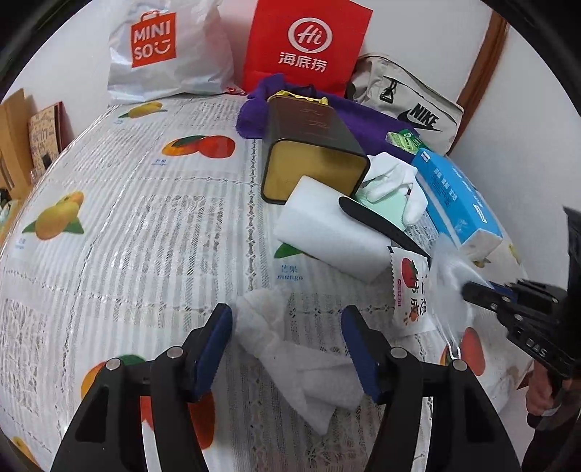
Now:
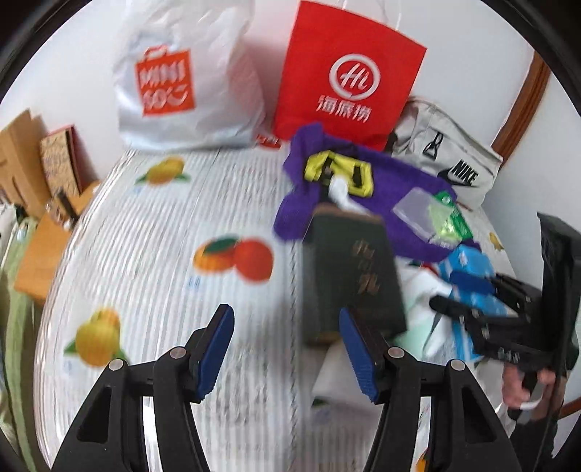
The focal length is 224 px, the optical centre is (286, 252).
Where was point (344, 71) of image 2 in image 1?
[300, 31]
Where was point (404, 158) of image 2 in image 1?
[363, 103]
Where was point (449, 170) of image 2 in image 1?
[408, 111]
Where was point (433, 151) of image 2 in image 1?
[389, 96]
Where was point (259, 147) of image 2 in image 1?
[227, 94]
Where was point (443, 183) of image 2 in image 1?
[405, 124]
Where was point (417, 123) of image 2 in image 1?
[371, 74]
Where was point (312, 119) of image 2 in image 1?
[275, 72]
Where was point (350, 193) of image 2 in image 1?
hidden
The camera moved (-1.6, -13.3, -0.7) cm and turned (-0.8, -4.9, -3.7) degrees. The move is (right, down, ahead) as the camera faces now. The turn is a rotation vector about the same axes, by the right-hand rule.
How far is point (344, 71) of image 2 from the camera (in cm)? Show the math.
In image 1: (300, 31)
Lens distortion: too large to triangulate
Estimated depth ≈ 26.1 cm
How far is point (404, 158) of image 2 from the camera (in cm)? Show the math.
In image 1: (363, 103)
Lens distortion: too large to triangulate
Estimated depth ≈ 39.9 cm
